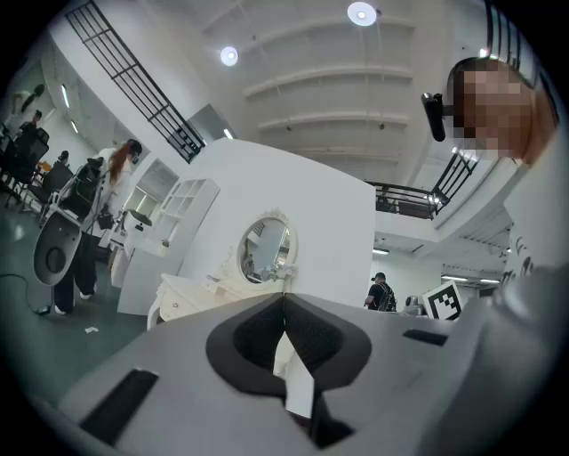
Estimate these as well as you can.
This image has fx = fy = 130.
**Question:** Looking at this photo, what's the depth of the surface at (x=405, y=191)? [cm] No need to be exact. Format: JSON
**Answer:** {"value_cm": 247}

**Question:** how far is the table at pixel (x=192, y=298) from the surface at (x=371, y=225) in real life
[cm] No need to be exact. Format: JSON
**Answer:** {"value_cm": 126}

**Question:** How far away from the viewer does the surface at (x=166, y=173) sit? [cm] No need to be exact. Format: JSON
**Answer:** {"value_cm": 270}

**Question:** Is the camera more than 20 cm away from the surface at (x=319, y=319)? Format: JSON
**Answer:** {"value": false}

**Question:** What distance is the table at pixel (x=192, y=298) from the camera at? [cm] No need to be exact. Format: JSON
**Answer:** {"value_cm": 67}

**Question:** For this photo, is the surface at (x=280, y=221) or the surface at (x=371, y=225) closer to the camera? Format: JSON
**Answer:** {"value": "surface at (x=371, y=225)"}

